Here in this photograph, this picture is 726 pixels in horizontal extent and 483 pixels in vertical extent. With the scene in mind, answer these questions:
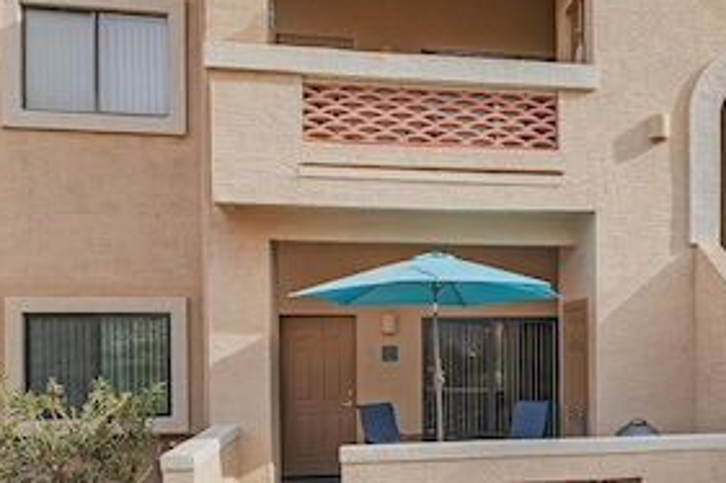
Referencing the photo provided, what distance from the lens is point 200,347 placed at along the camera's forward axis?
1241 cm

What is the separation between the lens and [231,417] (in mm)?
10384

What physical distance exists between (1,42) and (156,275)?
354cm

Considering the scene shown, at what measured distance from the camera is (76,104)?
1271 centimetres

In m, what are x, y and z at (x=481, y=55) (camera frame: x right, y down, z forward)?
(1.87, -2.82, 13.05)

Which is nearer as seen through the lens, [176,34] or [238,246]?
[238,246]

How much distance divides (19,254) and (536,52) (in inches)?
312

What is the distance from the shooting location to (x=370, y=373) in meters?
13.3

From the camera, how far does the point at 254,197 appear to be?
33.0ft

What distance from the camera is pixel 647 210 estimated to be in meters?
10.1

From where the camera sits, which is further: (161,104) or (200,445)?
(161,104)

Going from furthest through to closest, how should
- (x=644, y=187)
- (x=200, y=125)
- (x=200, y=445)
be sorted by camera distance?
(x=200, y=125)
(x=644, y=187)
(x=200, y=445)

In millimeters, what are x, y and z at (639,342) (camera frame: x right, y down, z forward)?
(3418, 1227, 9809)

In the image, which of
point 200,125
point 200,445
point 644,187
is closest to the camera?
point 200,445

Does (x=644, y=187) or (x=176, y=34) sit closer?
(x=644, y=187)

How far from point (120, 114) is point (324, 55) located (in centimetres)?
375

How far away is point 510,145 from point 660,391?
11.7ft

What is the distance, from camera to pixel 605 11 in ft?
33.9

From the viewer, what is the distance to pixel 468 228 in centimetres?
1072

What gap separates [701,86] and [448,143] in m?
3.31

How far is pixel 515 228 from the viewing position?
35.5ft

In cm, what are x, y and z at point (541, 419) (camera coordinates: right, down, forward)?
(248, 249, 1118)

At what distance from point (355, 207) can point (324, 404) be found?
14.4ft
